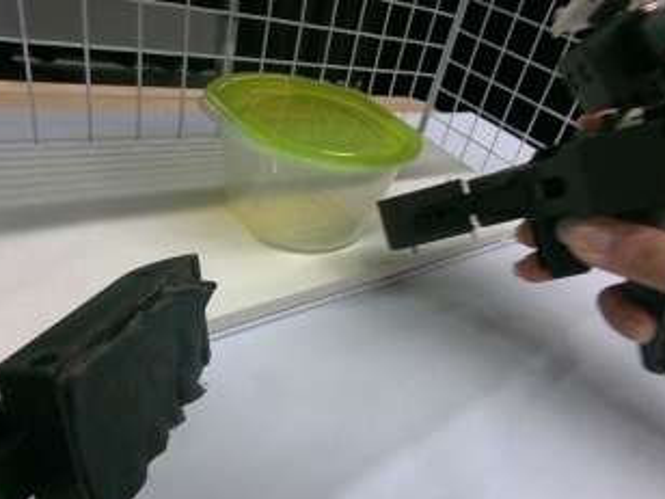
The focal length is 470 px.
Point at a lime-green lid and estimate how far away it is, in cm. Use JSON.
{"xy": [309, 119], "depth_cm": 25.8}
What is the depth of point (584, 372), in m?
0.259
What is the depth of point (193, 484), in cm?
15.1
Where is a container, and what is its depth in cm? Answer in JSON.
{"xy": [299, 210], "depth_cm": 22.4}
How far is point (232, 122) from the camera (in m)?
0.200
